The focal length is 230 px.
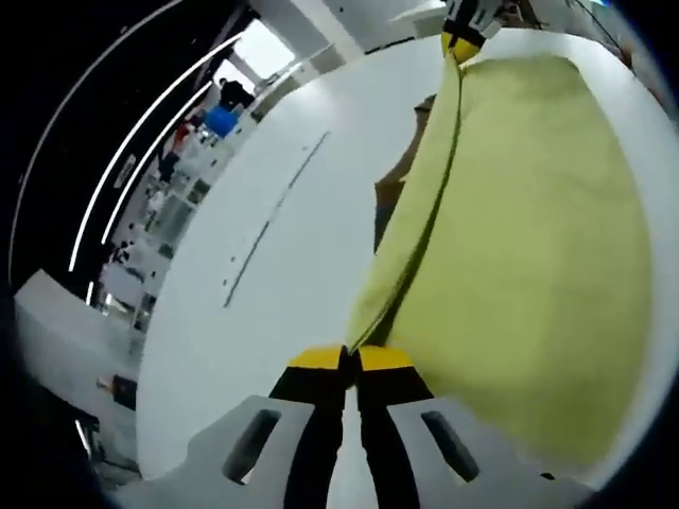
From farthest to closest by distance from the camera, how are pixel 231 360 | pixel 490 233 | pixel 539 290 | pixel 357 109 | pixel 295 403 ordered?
pixel 357 109
pixel 231 360
pixel 490 233
pixel 539 290
pixel 295 403

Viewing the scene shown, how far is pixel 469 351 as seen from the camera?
3.57 inches

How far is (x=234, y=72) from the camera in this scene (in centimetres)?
388.2

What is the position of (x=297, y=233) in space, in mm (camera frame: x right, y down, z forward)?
(-54, -15, 231)

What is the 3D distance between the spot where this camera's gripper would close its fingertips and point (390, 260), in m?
0.05

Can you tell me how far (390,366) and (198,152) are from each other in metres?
2.33

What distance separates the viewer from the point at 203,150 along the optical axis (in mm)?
1662

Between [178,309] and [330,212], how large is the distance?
0.41m

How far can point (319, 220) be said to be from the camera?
0.724 ft

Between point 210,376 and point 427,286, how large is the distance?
0.27 m

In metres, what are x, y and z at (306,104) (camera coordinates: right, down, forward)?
(-0.116, -0.383, 0.503)

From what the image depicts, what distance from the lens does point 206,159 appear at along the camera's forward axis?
5.586 feet

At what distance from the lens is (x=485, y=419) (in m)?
0.07

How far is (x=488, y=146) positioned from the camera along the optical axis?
13.2 cm

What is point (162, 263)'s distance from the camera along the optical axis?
1505mm

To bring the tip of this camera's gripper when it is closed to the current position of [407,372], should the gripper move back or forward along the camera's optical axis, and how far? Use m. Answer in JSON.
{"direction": "back", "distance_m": 0.044}

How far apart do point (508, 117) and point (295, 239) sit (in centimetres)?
23.9

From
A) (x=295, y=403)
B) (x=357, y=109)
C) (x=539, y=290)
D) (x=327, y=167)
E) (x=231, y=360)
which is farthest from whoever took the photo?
(x=357, y=109)

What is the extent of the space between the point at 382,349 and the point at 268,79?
489.6 centimetres

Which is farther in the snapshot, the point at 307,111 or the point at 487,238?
the point at 307,111

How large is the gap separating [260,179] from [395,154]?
0.28 metres

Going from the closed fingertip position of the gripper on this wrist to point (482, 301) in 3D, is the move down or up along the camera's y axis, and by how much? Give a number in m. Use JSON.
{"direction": "up", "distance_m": 0.024}

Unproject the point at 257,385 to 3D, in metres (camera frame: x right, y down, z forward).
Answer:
(-0.084, 0.124, 0.164)

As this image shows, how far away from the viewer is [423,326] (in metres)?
0.11

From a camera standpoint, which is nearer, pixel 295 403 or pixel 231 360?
pixel 295 403

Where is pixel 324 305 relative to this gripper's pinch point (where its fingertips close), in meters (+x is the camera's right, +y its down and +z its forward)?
(-0.017, -0.007, 0.044)

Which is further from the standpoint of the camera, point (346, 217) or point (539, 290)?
point (346, 217)
